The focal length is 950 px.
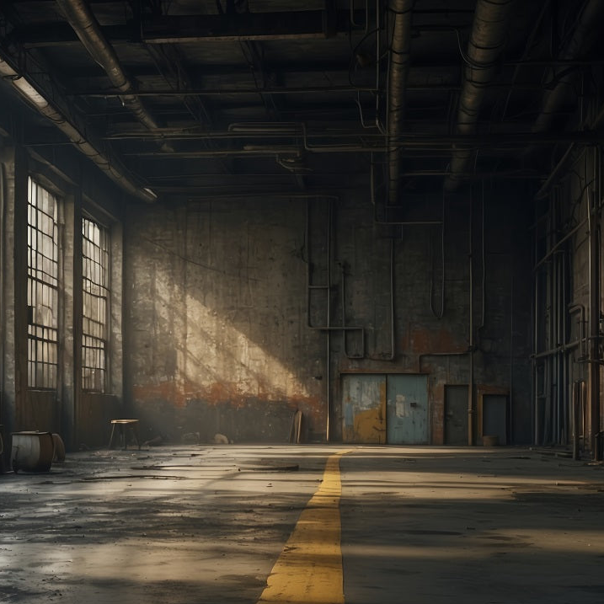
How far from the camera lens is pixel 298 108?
69.2 ft

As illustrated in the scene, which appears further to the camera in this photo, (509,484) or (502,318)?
(502,318)

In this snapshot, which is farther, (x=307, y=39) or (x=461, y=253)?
(x=461, y=253)

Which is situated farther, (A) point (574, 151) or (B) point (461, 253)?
(B) point (461, 253)

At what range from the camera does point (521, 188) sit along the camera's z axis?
84.6 ft

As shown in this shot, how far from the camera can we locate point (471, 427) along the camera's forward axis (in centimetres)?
2519

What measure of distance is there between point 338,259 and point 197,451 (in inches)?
303

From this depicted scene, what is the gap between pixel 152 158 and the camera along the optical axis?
84.2 feet

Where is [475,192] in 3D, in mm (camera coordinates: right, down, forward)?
(4728, -2980, 25870)

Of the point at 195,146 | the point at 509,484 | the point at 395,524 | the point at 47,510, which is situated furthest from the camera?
the point at 195,146

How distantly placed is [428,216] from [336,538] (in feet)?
68.3

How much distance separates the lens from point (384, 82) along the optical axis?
18.3m

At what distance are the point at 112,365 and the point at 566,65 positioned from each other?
15335 mm

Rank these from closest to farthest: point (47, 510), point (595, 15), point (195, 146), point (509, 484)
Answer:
point (47, 510), point (509, 484), point (595, 15), point (195, 146)

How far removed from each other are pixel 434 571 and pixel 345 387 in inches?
846

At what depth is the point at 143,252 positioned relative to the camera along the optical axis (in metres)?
26.8

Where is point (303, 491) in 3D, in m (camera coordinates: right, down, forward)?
(0.02, 1.94, 9.62)

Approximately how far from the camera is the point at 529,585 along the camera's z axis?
4.08m

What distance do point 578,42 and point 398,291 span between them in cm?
1194

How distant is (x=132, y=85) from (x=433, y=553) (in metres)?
13.1

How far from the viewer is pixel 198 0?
50.4ft

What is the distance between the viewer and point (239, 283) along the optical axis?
1039 inches

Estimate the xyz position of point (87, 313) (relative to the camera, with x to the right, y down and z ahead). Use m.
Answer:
(-5.56, 0.31, 24.53)
